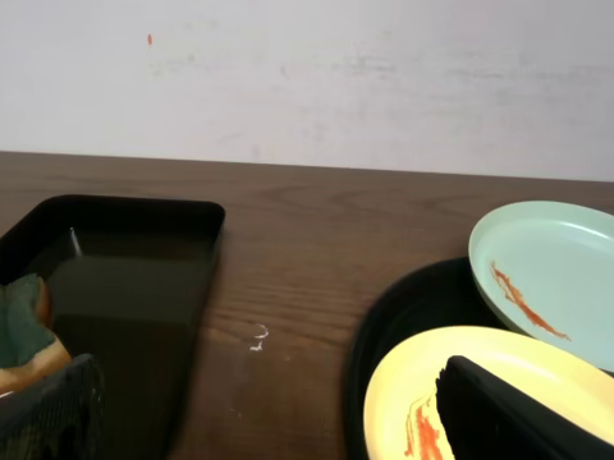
Query: How far ahead of the fingertips is the yellow plate near (x=409, y=391), measured along the gripper's pointing direction (inches)?
Result: 5.1 in
Query: Alignment to the yellow plate near (x=409, y=391), two components please: lateral and vertical. Answer in inches.
Result: right: 3.6 in / down: 5.7 in
